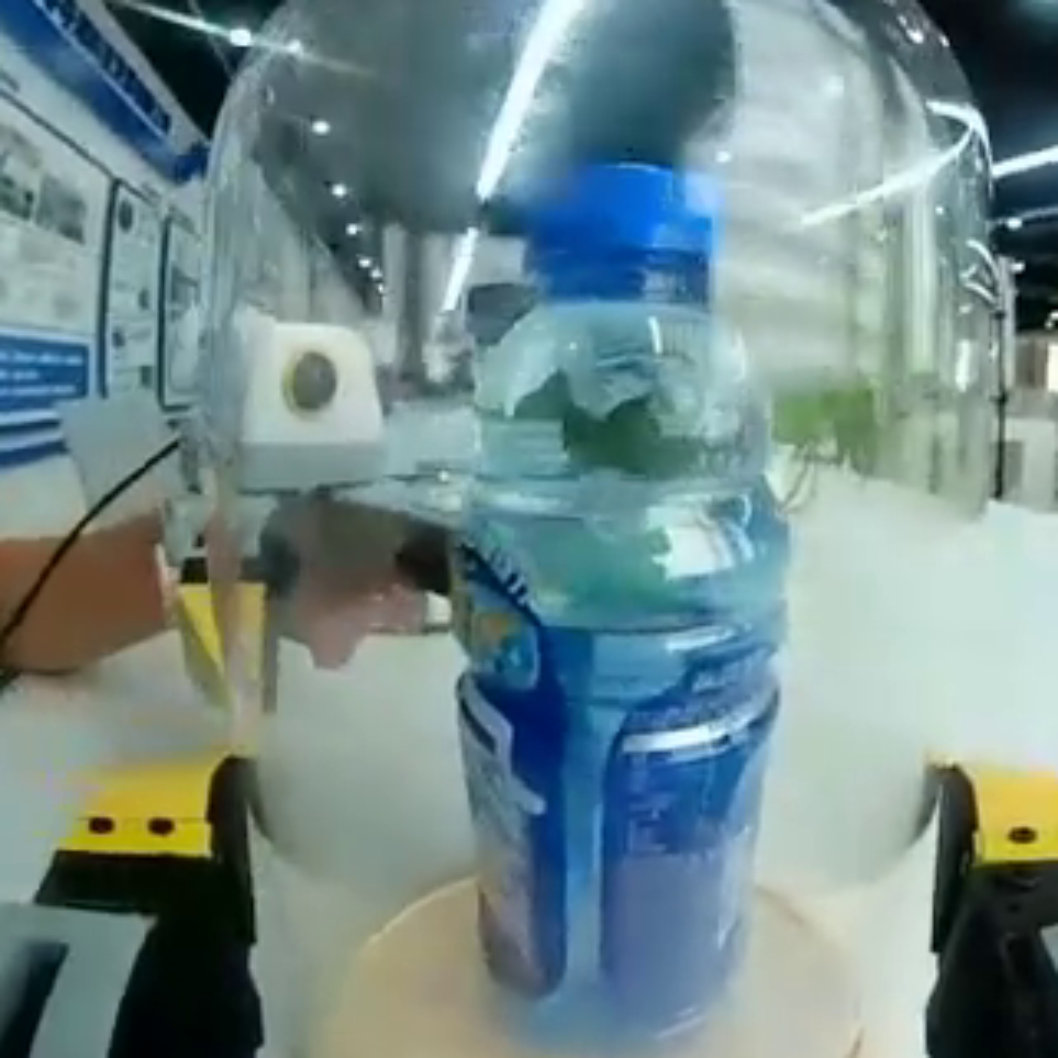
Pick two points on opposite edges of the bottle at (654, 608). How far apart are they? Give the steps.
True size ≈ 6.1 cm
Edges: (456, 600), (782, 614)
Size in the image = sqrt((782 - 456)^2 + (614 - 600)^2) = 326 px
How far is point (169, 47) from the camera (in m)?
2.715
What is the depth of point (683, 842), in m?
0.117
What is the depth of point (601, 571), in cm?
11.2
